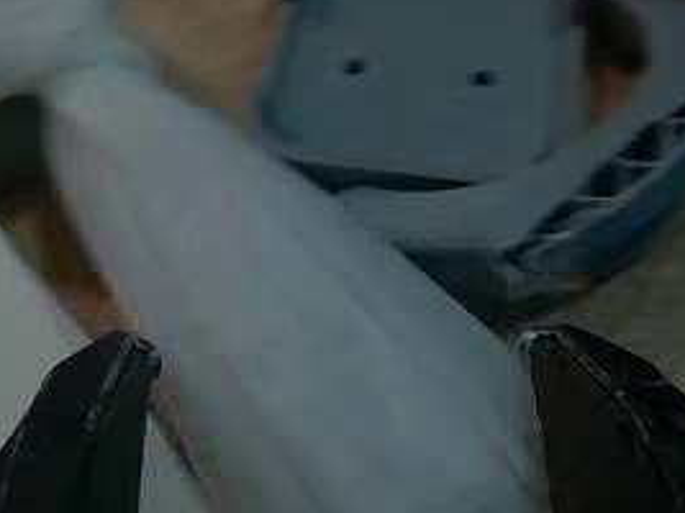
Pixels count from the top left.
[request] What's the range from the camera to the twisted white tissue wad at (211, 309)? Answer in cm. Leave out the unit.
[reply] 10.6
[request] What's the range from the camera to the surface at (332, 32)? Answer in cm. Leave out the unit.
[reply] 15.2
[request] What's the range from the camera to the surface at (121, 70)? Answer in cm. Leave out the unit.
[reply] 12.1
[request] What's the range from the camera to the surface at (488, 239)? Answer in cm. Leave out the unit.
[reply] 12.4
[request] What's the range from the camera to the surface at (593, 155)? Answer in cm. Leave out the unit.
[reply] 12.8
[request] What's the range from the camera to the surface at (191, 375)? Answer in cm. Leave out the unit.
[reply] 10.5
